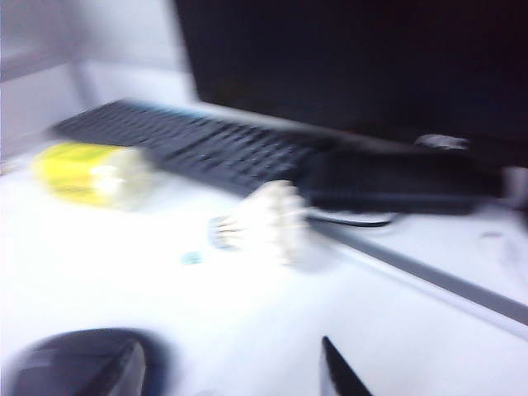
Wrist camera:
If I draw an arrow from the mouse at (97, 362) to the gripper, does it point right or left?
right
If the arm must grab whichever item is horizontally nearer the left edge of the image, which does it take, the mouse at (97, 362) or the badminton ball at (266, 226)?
the mouse
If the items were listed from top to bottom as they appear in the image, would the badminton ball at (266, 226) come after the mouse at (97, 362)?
no
